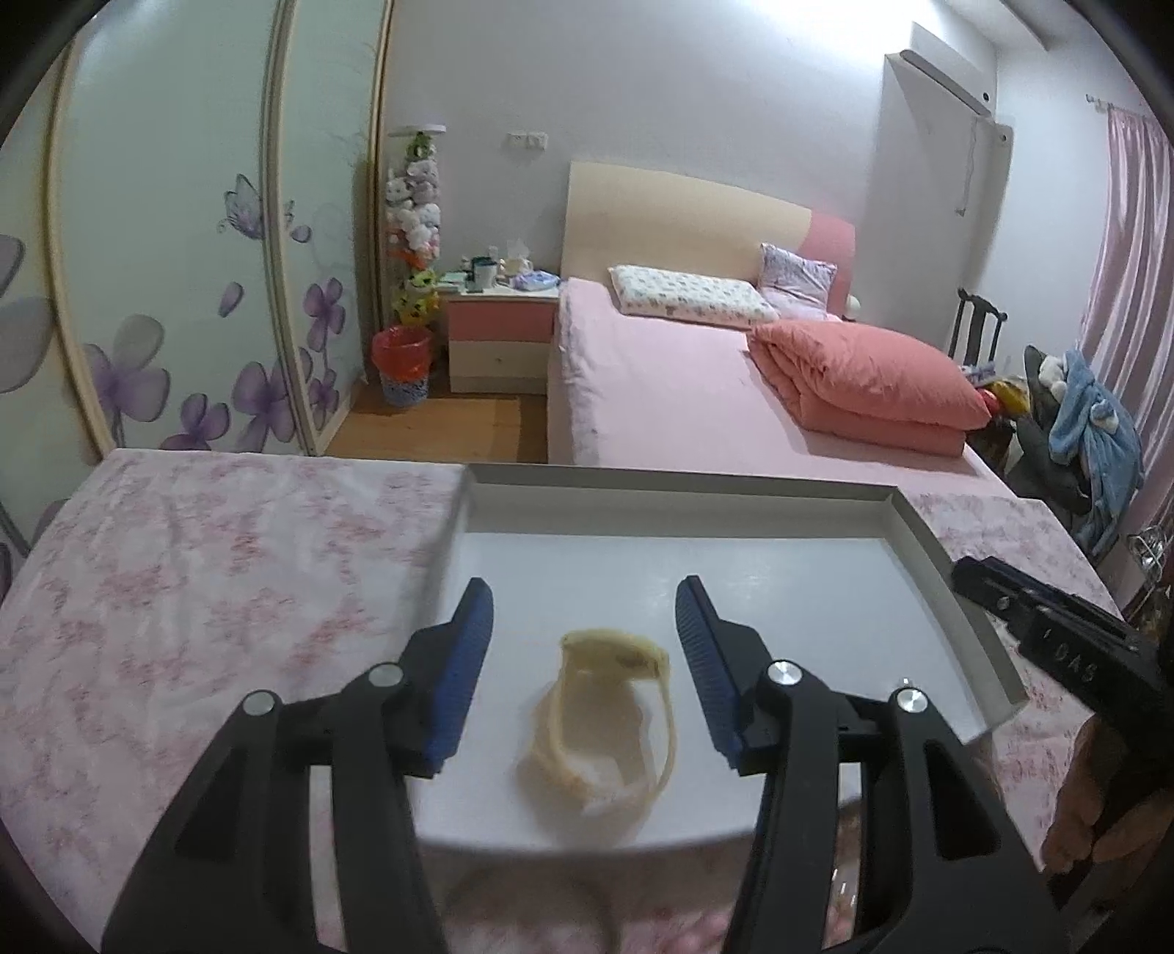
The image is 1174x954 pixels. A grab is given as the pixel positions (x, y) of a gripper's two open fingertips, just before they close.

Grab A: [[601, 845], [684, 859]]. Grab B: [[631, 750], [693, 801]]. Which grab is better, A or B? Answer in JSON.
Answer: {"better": "B", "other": "misses"}

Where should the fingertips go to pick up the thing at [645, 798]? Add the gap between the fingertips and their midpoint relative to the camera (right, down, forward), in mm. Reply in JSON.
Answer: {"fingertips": [[637, 749], [696, 765]], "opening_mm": 27, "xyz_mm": [35, 119, 164]}

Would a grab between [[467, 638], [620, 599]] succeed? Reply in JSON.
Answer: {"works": false, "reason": "misses"}

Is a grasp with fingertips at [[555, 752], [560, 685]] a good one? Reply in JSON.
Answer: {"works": false, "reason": "too_narrow"}

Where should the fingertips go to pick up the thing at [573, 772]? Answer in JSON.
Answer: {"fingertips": [[522, 704], [594, 731]]}

